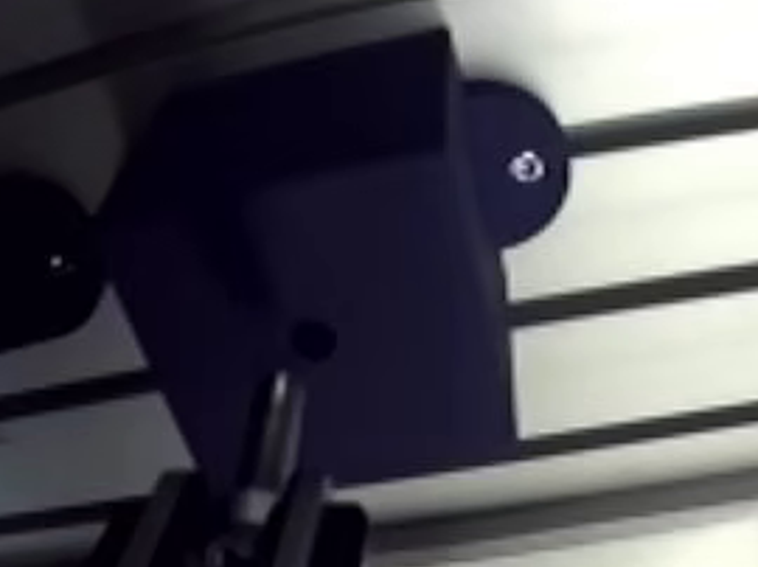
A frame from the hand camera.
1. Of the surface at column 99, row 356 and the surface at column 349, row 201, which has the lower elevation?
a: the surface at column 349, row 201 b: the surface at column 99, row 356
b: the surface at column 99, row 356
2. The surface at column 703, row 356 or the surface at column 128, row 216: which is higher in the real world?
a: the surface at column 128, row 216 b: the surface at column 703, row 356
a: the surface at column 128, row 216
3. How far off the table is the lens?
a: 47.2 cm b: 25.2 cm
b: 25.2 cm
